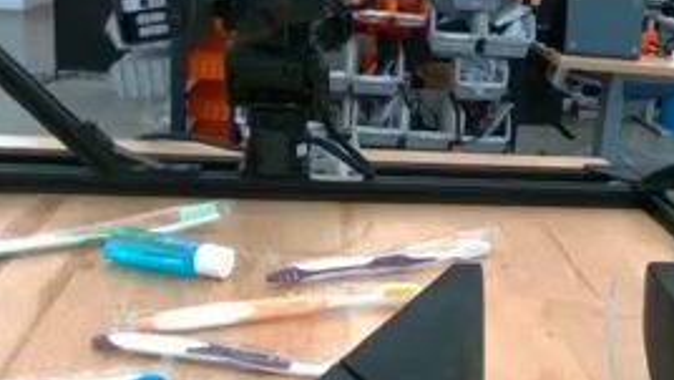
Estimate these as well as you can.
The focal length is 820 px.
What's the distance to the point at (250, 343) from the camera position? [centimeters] Around 51 cm
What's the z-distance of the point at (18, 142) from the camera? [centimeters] Around 85 cm
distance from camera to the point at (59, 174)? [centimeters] Around 76 cm
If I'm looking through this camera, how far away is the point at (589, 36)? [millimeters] Around 2277 mm
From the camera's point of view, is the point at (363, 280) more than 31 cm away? Yes
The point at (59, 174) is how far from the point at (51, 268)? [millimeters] Around 166 mm
